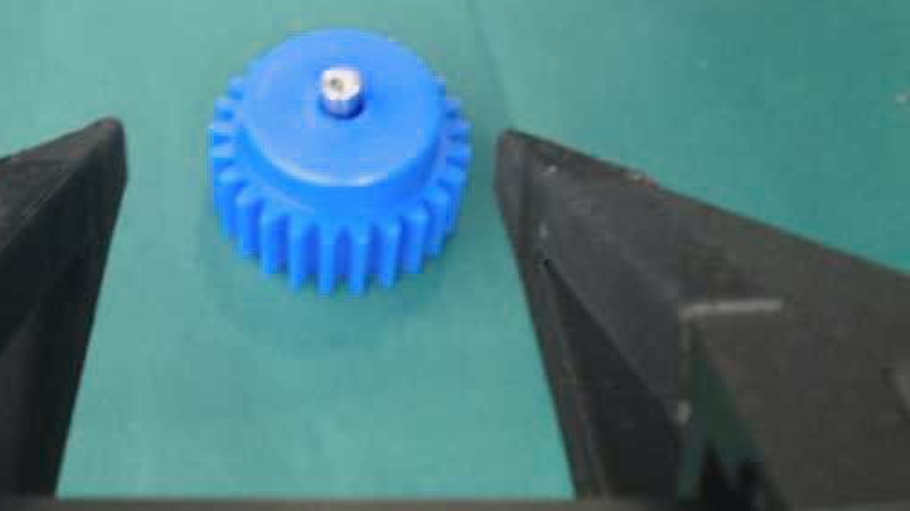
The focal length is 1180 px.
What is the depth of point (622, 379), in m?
0.12
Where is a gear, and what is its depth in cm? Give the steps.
Position in the image: (339, 144)
Endpoints: (211, 161), (468, 161)
Span in pixels = 468 − 211 = 257 px
Actual span ≈ 7.7 cm
Depth = focal length × actual span ÷ span in pixels = 1180 × 7.7 ÷ 257 = 35.4 cm
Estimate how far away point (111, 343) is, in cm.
34.4
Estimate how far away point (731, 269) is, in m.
0.10
